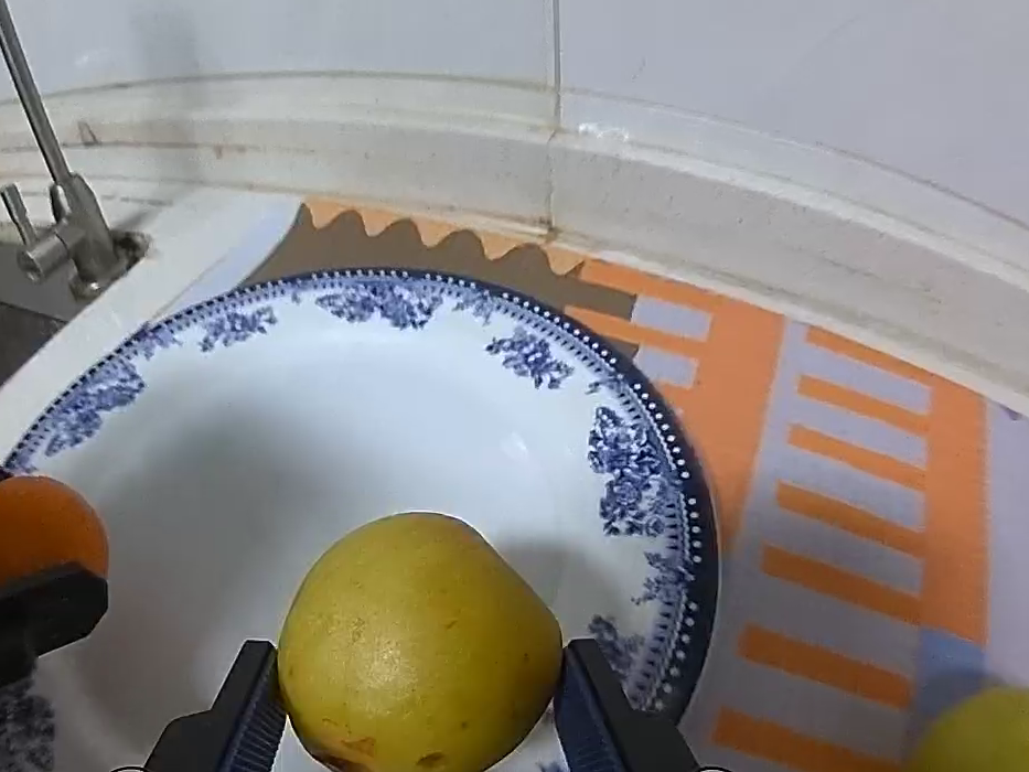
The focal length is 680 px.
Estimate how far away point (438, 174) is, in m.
0.281
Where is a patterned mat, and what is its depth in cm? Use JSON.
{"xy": [850, 486], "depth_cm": 17.7}
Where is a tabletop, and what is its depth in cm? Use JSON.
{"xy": [850, 420], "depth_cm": 19.1}
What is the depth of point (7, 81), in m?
0.375
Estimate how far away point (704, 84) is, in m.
0.207
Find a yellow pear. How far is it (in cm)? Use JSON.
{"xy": [417, 652], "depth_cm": 9.4}
